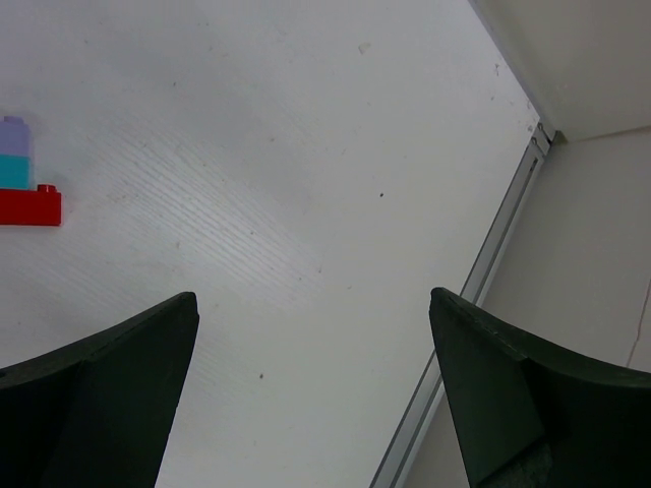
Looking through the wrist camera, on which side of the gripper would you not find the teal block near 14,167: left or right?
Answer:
Right
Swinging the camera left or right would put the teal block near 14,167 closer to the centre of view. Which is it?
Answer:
Left
